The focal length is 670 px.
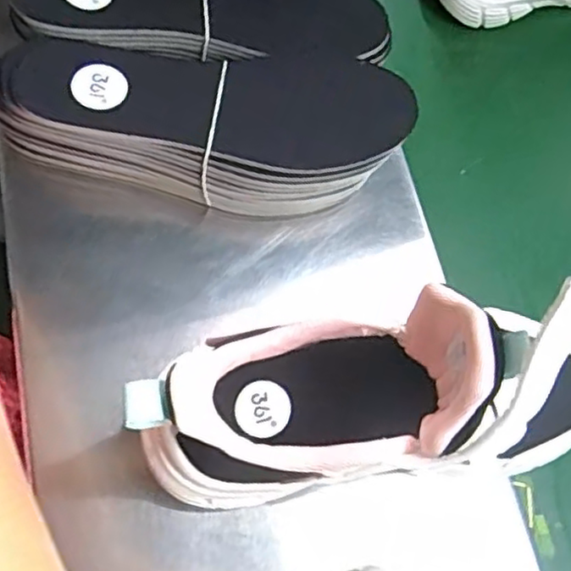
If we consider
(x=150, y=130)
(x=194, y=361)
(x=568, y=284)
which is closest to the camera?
(x=568, y=284)

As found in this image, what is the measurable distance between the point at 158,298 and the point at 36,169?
109 mm

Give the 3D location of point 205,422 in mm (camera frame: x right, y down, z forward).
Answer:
(-30, 52, 271)

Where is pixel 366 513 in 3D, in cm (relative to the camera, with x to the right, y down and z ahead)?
(4.7, 12.9, 39.7)

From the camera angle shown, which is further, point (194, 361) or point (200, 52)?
point (200, 52)

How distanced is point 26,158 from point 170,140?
3.89 inches

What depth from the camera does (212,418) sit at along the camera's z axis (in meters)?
0.273

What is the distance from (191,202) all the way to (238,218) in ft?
0.096

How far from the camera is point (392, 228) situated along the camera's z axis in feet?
1.353

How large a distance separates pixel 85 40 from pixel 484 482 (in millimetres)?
329

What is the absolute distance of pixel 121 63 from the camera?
1.180ft

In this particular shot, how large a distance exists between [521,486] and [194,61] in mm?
307

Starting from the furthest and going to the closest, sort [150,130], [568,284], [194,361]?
[150,130] > [194,361] > [568,284]

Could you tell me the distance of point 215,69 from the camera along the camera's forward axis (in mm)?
365

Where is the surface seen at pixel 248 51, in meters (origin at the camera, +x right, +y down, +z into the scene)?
(-0.021, -0.134, 0.375)

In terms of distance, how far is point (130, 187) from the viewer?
40.1 centimetres

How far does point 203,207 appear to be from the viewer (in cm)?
40.2

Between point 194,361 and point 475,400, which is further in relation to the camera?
point 194,361

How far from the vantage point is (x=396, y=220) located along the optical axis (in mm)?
413

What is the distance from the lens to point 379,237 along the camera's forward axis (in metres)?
0.410

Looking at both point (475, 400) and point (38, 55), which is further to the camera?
point (38, 55)

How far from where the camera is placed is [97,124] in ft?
1.132

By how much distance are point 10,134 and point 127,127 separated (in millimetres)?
76
